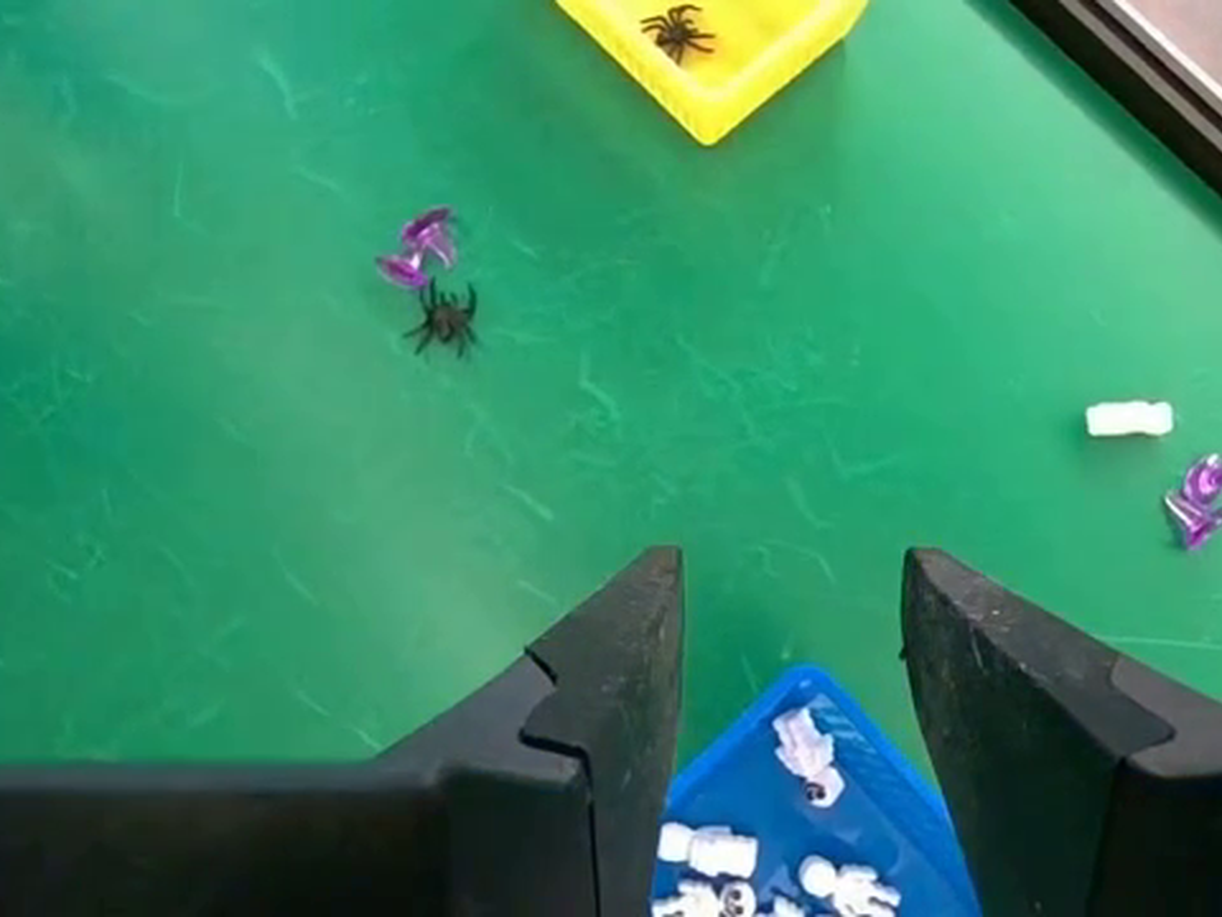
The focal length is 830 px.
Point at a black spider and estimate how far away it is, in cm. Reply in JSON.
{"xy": [446, 317], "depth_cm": 33.3}
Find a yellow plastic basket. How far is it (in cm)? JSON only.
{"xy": [780, 47], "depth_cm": 30.3}
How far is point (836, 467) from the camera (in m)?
0.33
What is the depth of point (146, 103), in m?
0.35
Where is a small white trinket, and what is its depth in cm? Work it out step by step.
Position in the image: (1126, 419)
Edge pixels: (1088, 420), (1172, 416)
Apparent size = √((1172 - 1088)² + (420 - 416)²) = 84 px
Real size ≈ 3.4 cm
Depth = focal length · real size / apparent size = 830 · 3.4 / 84 = 33.6 cm
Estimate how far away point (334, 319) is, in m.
0.33
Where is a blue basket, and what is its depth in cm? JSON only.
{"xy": [882, 829], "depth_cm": 29.6}
